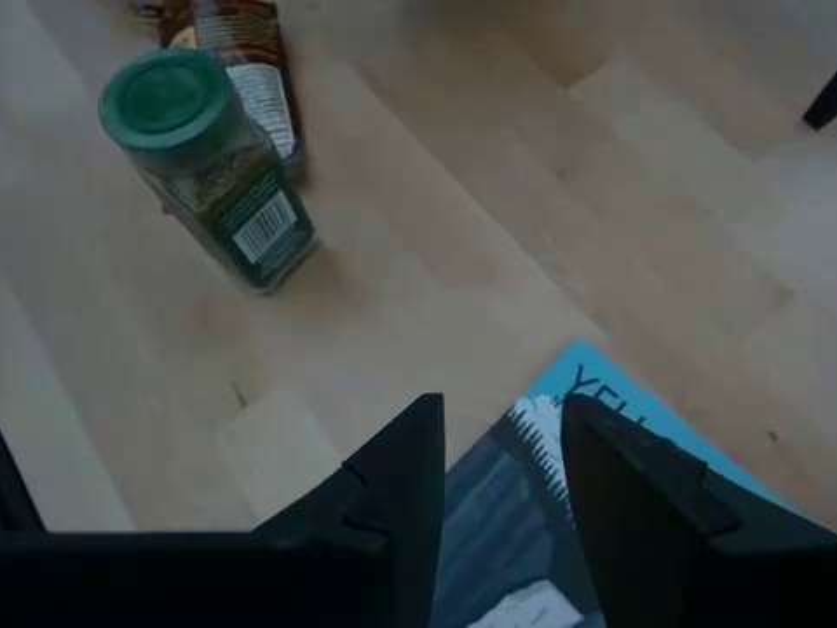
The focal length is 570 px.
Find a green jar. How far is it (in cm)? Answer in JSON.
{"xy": [203, 150], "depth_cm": 19.6}
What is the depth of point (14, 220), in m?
0.30
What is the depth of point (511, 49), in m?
0.34
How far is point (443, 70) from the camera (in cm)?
33.1
